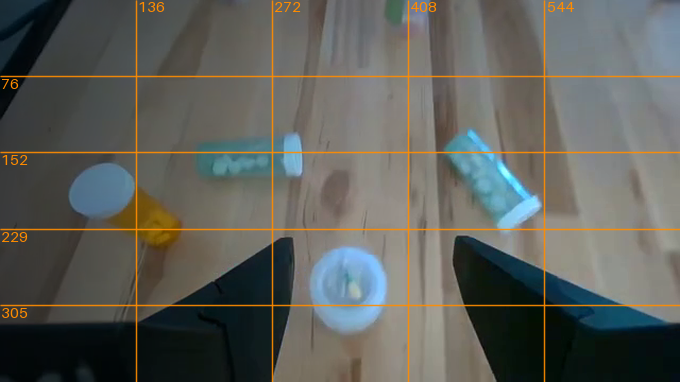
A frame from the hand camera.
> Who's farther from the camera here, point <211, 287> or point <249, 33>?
point <249, 33>
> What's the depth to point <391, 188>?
0.220 m
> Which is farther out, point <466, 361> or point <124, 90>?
point <124, 90>
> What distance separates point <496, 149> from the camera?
0.232 m
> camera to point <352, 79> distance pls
0.259 m
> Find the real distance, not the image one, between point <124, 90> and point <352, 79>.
0.171 m
